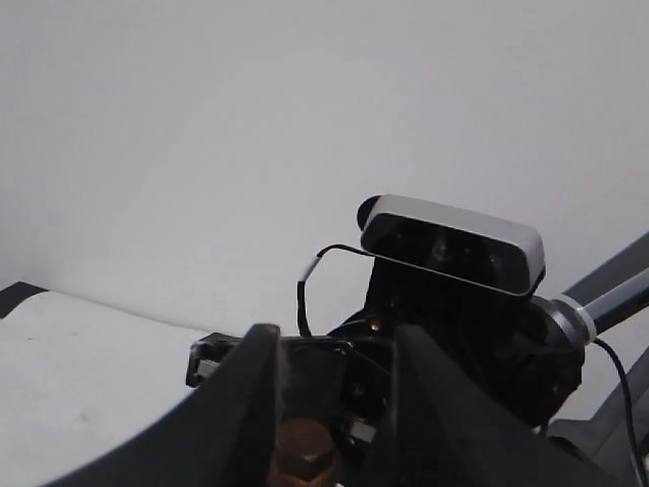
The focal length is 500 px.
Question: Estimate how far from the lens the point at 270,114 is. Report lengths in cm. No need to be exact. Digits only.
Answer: 56

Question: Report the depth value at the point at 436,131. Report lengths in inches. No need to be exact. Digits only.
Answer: 21

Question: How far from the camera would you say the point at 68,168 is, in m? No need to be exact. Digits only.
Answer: 0.62

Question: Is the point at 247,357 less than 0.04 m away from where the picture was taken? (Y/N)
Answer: N

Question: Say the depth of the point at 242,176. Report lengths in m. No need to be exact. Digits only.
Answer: 0.59

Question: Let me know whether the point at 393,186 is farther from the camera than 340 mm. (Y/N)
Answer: Y

